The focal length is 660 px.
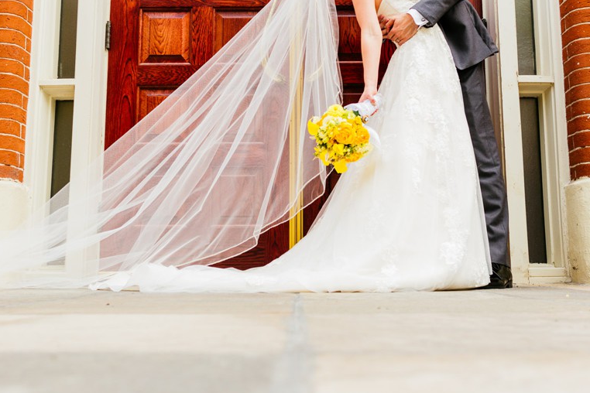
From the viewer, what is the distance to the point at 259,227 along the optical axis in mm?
2938

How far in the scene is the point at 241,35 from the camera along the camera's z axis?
3.21 metres

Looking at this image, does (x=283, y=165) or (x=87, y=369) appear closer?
(x=87, y=369)

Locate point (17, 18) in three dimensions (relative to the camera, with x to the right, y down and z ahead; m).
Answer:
(-1.45, -0.93, 3.38)

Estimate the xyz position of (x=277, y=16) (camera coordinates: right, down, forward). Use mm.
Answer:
(-86, -891, 3216)

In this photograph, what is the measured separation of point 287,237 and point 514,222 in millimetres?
1205

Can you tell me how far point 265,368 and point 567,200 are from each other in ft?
10.3

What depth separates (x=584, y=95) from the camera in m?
3.29

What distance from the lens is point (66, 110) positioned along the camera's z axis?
3.72 m

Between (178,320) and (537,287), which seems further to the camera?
(537,287)

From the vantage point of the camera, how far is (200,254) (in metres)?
2.87

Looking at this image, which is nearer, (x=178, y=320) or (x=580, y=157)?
(x=178, y=320)

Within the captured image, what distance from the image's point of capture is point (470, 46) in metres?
3.18

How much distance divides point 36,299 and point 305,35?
1.85 meters

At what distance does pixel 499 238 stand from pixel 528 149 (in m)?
0.81

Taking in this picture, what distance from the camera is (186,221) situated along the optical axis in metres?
2.90

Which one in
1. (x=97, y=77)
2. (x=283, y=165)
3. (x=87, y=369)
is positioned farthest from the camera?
(x=97, y=77)

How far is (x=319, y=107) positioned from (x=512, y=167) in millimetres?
1162

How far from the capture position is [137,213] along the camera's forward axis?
9.45 feet

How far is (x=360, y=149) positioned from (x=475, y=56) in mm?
874

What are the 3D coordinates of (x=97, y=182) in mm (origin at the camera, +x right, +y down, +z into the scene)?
(-880, -66, 2937)

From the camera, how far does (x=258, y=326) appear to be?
1033 millimetres

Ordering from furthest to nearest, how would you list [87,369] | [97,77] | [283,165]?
[97,77]
[283,165]
[87,369]
